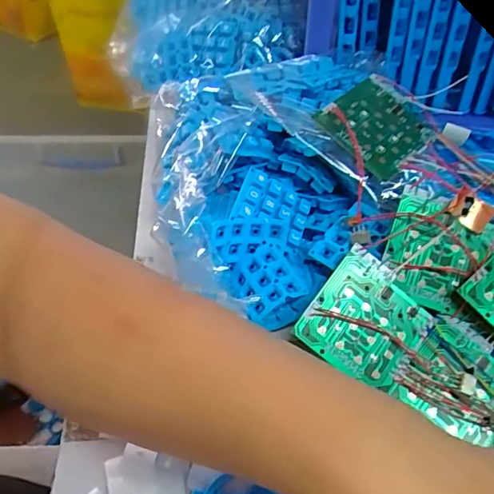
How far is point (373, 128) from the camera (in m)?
0.355
